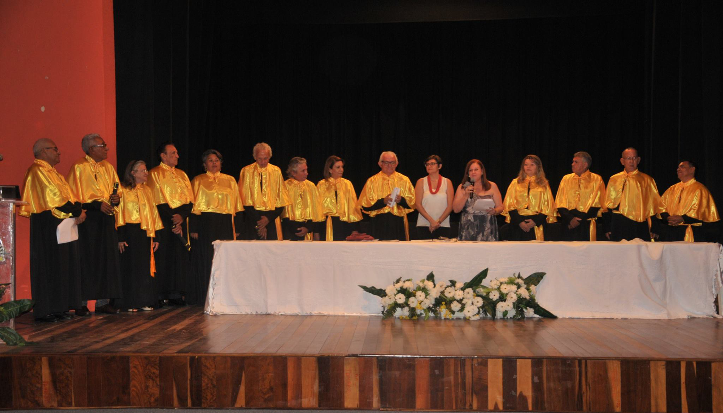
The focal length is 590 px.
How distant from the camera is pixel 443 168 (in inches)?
344

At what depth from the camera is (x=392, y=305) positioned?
475 centimetres

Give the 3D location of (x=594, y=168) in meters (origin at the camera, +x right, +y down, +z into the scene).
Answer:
(3.29, -0.53, 8.33)

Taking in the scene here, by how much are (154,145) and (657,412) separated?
560 centimetres

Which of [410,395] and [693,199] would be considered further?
[693,199]

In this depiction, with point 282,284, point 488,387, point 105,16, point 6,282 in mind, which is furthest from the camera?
point 105,16

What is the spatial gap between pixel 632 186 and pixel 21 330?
605 cm

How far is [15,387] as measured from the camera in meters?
3.38

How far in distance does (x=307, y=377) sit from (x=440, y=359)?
754 mm

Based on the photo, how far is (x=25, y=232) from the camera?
580 cm

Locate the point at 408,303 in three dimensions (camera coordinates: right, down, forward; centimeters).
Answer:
(38, 78, 475)

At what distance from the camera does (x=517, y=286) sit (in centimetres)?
484

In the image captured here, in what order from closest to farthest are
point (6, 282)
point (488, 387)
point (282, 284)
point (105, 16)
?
point (488, 387) < point (6, 282) < point (282, 284) < point (105, 16)

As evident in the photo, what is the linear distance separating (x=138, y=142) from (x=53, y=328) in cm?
248

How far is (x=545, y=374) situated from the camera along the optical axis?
10.7 ft

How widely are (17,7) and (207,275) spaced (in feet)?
10.5

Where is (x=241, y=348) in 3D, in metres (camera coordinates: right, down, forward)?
(-0.73, 0.87, 3.59)

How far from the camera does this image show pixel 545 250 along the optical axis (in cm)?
495

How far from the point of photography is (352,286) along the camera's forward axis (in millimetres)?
5039

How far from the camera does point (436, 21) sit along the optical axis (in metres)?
8.46

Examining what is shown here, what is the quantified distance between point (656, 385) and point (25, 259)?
5.52m

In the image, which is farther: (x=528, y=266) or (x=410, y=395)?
(x=528, y=266)

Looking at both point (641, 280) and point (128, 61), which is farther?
point (128, 61)
